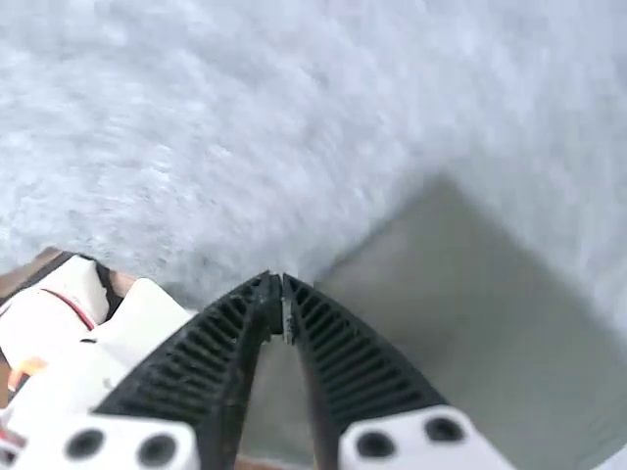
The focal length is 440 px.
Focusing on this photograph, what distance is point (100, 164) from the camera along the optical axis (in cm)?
18.9

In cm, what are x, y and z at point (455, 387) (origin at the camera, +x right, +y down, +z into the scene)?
(7.8, 8.5, 23.9)

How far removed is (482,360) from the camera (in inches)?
9.07

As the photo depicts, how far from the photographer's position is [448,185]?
0.190 m

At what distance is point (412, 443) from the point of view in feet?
0.243

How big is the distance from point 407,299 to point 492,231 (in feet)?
0.164

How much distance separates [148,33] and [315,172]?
0.083 meters

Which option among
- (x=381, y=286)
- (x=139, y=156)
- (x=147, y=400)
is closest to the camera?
(x=147, y=400)

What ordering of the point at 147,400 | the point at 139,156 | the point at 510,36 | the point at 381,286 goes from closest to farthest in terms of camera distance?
the point at 147,400 → the point at 510,36 → the point at 139,156 → the point at 381,286

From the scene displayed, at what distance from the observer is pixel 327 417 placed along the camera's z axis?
0.085m

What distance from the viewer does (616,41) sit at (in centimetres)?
16.4

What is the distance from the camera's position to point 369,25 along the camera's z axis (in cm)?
16.3

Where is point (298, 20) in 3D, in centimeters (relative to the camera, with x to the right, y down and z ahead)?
(-0.4, -7.6, 16.3)

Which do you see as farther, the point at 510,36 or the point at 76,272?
the point at 76,272

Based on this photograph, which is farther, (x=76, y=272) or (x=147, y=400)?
(x=76, y=272)

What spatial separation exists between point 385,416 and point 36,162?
17.9 cm

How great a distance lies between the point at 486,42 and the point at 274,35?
0.256 ft

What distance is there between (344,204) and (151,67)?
0.095m

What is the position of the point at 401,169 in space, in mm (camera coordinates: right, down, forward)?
(39, -25, 187)

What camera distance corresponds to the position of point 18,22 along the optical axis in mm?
166

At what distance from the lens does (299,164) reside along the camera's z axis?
18.7 cm

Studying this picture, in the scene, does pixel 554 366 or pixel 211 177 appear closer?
pixel 211 177

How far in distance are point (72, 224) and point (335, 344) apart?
5.89 inches
